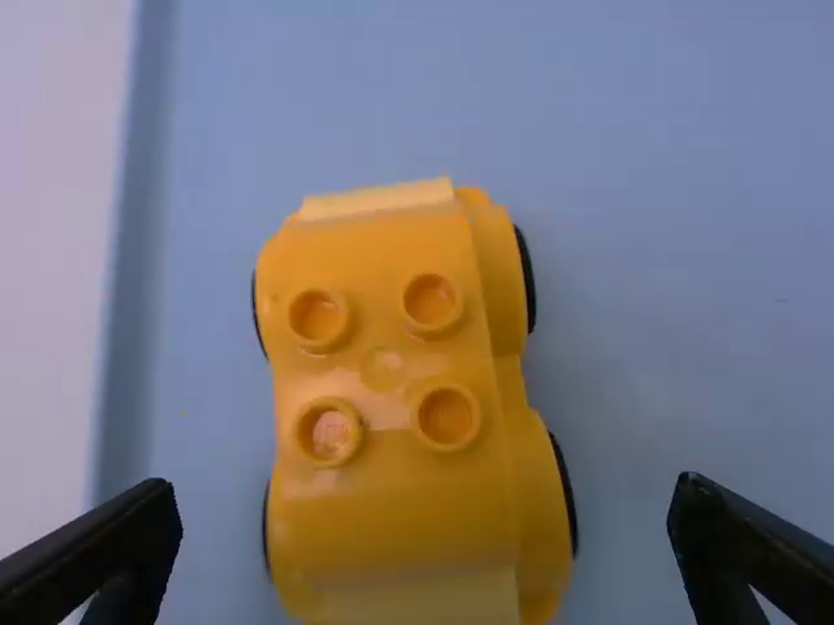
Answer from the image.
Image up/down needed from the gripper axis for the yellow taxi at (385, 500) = Up
